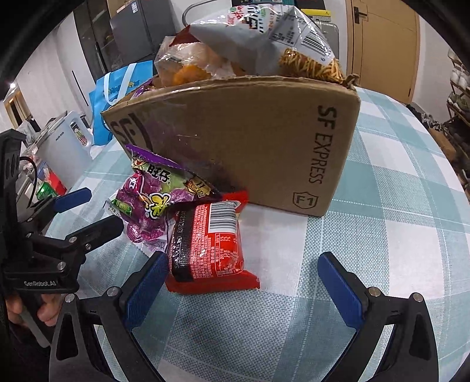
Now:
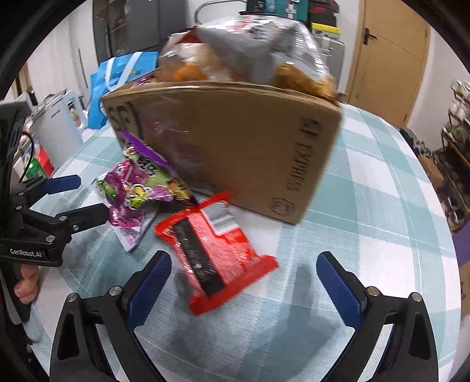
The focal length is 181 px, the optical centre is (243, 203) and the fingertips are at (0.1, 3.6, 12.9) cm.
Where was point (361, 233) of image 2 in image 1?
[386, 217]
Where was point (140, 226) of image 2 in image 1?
[166, 234]
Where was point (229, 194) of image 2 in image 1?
[249, 194]
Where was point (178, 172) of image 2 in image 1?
[194, 173]
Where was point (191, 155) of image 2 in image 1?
[204, 159]
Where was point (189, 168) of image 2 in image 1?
[205, 172]
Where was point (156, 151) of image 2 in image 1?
[167, 158]
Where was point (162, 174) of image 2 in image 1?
[177, 176]
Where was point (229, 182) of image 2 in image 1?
[248, 182]
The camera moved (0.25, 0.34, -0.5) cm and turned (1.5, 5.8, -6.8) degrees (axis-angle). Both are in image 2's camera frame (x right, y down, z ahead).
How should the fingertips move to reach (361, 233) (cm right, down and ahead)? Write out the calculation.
Match in image 1: (386, 217)
Lens distortion: too large to triangulate
Estimated depth ≈ 15.1 cm
Right of the camera ≈ 11.8 cm
Down from the camera ≈ 3.0 cm
From the fingertips = (right, down, depth) - fingertips = (11.8, 3.0, 15.1) - (0.1, 3.6, 12.9) = (11.7, -0.6, 2.2) cm
Between the fingers? no
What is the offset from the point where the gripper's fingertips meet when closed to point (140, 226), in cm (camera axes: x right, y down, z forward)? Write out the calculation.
Match in image 1: (166, 234)
Lens distortion: too large to triangulate
Estimated depth ≈ 14.1 cm
Right of the camera ≈ -9.2 cm
Down from the camera ≈ 2.0 cm
From the fingertips = (right, down, depth) - fingertips = (-9.2, 2.0, 14.1) - (0.1, 3.6, 12.9) = (-9.3, -1.6, 1.2) cm
Between the fingers? no
